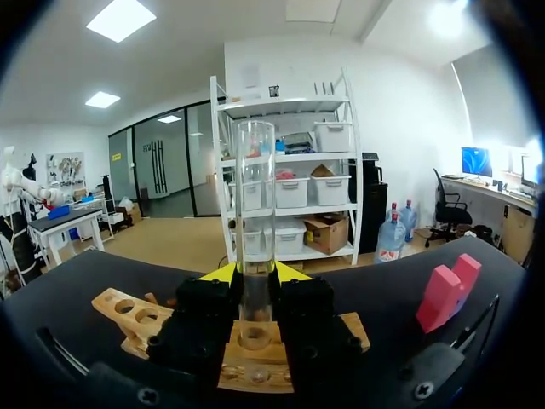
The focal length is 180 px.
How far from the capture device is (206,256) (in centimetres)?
191.4

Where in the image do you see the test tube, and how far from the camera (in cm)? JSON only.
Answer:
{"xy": [254, 196], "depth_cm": 9.0}

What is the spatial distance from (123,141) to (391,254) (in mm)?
5174

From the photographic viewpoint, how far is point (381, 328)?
137mm

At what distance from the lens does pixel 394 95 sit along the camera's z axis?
4.786 feet

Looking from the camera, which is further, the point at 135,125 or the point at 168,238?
the point at 135,125

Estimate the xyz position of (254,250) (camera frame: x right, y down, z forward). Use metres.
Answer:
(-0.004, 0.027, 0.092)

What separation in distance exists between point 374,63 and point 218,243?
306.1 centimetres

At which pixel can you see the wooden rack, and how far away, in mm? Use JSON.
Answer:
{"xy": [129, 318], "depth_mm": 93}

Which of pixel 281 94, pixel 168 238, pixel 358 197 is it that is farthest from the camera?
pixel 168 238

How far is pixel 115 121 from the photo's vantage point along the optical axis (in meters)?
3.105

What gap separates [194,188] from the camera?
130.89 inches

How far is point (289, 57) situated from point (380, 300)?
219.5cm

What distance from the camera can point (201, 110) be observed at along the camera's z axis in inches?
115.68

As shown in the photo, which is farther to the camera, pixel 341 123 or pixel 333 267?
pixel 333 267

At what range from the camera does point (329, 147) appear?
1.249 metres

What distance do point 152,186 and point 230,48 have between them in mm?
3074

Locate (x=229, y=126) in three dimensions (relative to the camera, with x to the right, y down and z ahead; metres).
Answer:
(-0.332, -0.749, 1.758)

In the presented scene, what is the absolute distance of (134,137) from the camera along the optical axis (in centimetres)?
316.1
